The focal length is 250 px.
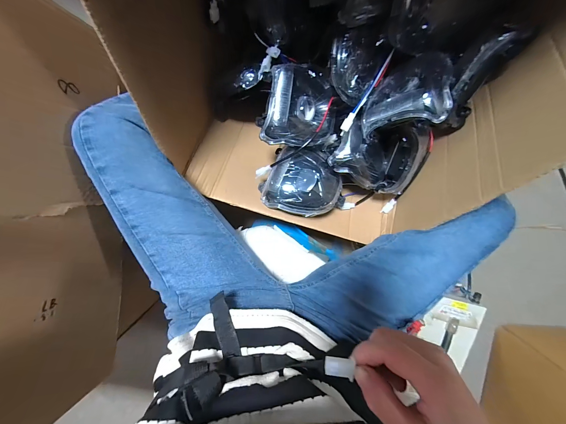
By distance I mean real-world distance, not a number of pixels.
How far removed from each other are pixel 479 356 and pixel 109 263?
5.154 feet

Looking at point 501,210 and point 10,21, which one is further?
point 501,210

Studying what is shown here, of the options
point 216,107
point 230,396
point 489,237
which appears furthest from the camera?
point 216,107

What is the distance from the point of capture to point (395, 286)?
0.373 metres

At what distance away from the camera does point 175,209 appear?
0.349 metres

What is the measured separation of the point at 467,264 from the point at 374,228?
0.524ft

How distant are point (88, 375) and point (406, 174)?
62.8 cm

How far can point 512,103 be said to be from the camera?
297 mm

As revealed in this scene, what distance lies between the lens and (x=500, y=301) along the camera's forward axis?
1.179m

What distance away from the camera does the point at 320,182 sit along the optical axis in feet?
1.399

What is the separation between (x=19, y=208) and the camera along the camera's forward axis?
286 millimetres

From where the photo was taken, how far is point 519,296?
3.554 feet

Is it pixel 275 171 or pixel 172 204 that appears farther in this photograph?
pixel 275 171

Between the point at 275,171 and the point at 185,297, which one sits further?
the point at 275,171

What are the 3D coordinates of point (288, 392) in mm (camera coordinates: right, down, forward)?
(5, 176, 240)

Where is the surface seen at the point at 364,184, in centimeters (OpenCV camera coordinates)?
(15.0, -5.0, 45.3)

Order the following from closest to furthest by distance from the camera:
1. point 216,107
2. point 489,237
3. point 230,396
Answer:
point 230,396
point 489,237
point 216,107

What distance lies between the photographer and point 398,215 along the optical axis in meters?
0.458

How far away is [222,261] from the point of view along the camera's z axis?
15.10 inches

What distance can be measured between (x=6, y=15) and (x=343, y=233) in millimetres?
522

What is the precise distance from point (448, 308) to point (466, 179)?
0.461 m

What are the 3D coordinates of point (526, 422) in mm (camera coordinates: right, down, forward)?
(592, 512, 601)

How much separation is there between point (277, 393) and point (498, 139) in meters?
0.380
